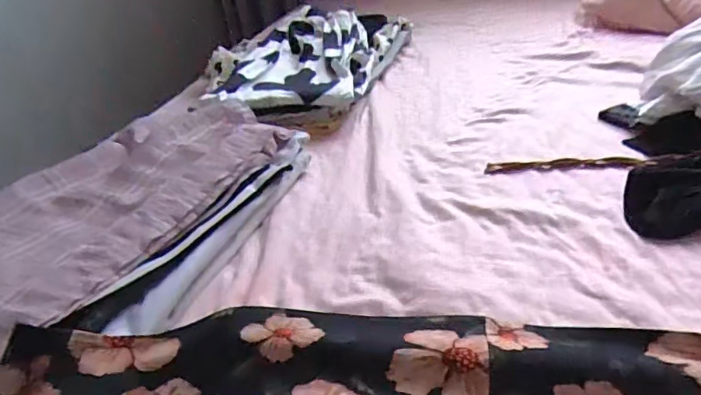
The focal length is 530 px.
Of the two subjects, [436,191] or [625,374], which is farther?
[436,191]

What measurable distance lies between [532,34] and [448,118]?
0.50 meters

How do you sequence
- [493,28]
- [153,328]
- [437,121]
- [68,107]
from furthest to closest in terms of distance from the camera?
[68,107] → [493,28] → [437,121] → [153,328]

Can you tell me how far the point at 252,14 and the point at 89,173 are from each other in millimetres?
1437

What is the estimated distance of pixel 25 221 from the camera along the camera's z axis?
1.949 feet

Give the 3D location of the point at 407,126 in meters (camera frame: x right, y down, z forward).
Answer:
(0.093, -0.115, 0.853)

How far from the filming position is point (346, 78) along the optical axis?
0.90 meters

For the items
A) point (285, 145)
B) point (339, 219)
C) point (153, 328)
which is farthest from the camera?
point (285, 145)

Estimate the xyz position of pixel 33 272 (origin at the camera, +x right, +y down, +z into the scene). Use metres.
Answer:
(-0.301, 0.071, 0.511)

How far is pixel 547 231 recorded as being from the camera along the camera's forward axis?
1.930 feet

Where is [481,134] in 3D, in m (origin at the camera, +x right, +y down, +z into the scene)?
(0.201, -0.096, 0.803)

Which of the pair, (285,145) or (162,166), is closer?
(162,166)

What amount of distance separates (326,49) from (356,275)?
693mm

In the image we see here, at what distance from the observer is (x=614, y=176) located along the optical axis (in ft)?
2.21

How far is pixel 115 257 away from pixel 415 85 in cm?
65.9

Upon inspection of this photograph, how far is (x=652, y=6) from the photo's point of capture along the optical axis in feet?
3.69

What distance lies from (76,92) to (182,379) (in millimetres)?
1238

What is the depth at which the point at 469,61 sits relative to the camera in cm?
109.5

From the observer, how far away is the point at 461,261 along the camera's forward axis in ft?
1.82

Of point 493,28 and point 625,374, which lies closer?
point 625,374

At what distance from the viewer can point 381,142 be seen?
0.81 metres

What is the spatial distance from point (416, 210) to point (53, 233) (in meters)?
0.40

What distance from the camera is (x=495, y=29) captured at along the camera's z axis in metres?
1.25
